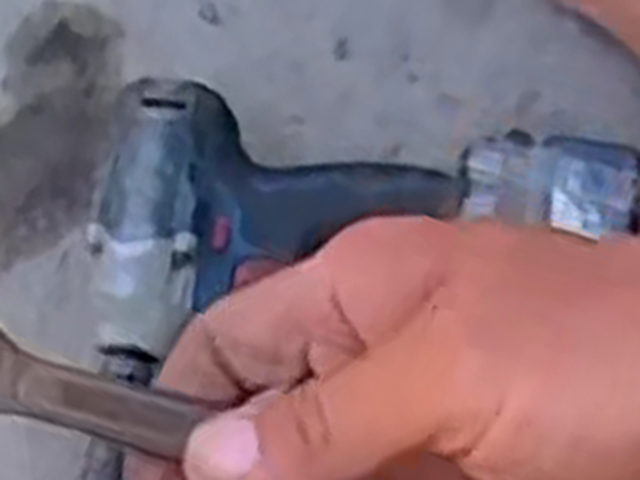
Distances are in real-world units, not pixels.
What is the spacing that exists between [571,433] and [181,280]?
0.390 meters

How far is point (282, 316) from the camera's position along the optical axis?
13.20 inches

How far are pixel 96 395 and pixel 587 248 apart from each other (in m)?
0.115

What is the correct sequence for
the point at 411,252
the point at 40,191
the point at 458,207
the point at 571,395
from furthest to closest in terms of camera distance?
the point at 40,191
the point at 458,207
the point at 411,252
the point at 571,395

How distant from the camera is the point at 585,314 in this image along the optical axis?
286 mm

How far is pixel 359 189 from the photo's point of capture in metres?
0.670

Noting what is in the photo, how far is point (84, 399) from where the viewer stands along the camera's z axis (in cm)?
34.0

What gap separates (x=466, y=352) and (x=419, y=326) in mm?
13

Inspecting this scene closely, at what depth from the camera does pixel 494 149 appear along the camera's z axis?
66.2cm

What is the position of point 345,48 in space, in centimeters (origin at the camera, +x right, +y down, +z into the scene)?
(1.3, -9.5, 76.1)

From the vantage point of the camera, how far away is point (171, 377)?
0.347 meters

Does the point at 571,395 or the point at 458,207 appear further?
the point at 458,207

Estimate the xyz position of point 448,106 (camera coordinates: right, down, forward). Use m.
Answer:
(0.064, -0.066, 0.759)

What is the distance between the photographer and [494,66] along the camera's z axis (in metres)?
0.757

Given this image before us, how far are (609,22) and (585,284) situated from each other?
0.466 m

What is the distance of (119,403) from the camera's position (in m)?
0.339

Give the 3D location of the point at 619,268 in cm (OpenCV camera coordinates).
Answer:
(5.8, 0.6, 29.4)

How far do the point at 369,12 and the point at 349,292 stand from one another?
0.457 m

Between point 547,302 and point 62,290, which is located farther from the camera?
point 62,290

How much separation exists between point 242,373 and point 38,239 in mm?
402

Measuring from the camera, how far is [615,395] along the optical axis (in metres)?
0.285

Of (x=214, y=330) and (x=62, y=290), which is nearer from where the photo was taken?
(x=214, y=330)

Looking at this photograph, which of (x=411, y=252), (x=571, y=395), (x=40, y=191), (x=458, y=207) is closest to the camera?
(x=571, y=395)
